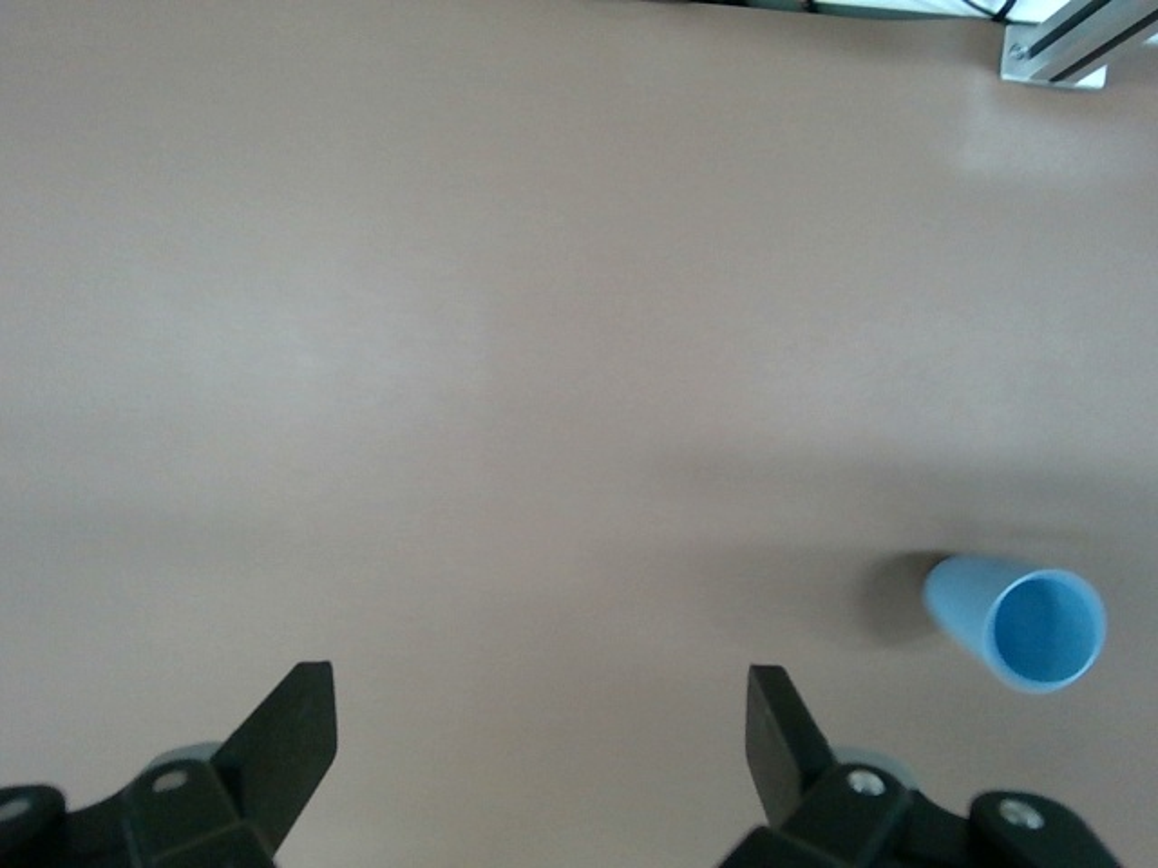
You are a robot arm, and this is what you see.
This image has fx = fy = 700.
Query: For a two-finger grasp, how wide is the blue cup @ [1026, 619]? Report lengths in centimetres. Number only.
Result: 7.8
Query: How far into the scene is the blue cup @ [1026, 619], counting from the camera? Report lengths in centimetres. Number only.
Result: 51.4
